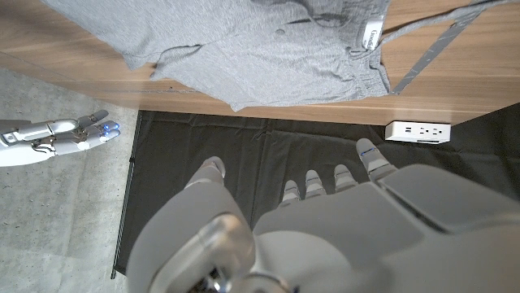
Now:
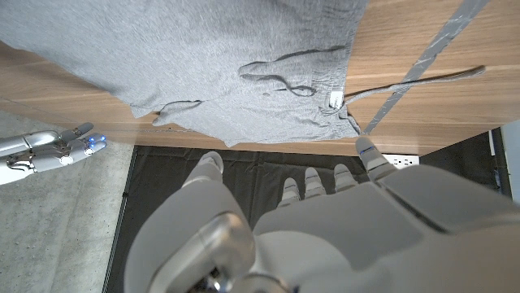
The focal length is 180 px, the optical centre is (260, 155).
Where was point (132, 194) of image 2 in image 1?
[138, 160]
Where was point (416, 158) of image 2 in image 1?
[447, 127]
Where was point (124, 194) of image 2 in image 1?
[131, 160]
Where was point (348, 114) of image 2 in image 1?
[381, 62]
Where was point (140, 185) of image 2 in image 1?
[146, 151]
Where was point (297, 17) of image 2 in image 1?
out of view
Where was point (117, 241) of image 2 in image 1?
[127, 203]
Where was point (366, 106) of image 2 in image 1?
[407, 50]
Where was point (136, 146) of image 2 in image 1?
[140, 111]
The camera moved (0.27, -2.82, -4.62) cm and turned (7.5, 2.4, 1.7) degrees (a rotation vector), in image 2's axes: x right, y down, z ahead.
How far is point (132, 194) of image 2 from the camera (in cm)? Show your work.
Same point in image 1: (138, 160)
Lens distortion: small
Without the rotation = (138, 160) rotated by (-7.5, -2.4, -1.7) degrees = (125, 188)
Disparity in x = 125 - 132 = -7 px, too small to triangulate
Depth ~ 103.5 cm
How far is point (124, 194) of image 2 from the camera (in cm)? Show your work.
Same point in image 1: (131, 160)
Lens distortion: small
Without the rotation = (131, 160) rotated by (-7.5, -2.4, -1.7) degrees = (118, 188)
Disparity in x = 118 - 124 = -6 px, too small to triangulate
Depth ~ 105.9 cm
